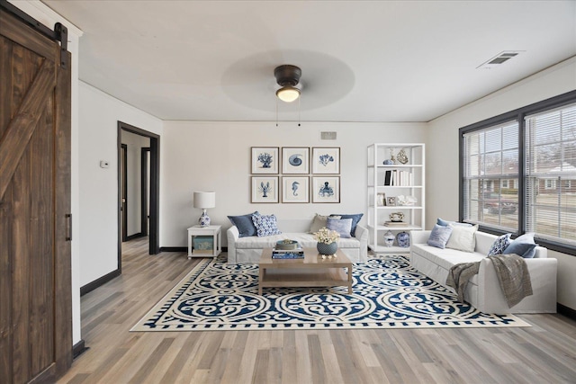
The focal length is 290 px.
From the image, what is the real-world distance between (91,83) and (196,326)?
3.24 meters

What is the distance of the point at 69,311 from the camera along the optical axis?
2141 mm

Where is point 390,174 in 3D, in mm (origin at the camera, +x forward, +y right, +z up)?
(5523, 1946, 343)

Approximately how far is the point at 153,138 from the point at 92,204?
208 cm

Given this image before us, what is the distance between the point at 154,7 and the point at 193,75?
1282 mm

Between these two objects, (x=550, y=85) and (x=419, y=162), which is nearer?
(x=550, y=85)

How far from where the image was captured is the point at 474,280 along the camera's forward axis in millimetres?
3170

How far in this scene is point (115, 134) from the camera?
430 cm

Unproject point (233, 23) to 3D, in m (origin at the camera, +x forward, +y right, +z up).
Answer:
(2.30, -0.43, 1.33)

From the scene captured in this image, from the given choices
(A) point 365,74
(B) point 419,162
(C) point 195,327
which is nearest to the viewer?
(C) point 195,327

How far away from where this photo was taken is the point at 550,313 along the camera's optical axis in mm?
3049

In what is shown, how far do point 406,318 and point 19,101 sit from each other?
354cm

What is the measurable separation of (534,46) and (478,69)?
560 mm

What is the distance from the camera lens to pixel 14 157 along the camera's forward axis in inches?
66.9

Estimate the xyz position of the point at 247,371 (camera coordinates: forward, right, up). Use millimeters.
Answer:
(2090, -289, -1297)

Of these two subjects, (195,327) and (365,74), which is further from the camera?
(365,74)

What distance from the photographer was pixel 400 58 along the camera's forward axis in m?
2.92

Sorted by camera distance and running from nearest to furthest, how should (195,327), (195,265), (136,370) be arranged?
(136,370)
(195,327)
(195,265)

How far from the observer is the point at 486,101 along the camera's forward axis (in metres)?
4.20

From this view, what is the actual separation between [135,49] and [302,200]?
3911 mm

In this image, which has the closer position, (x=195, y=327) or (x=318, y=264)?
(x=195, y=327)

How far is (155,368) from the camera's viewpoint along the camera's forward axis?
213 cm

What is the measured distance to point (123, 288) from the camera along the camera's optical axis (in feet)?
12.5
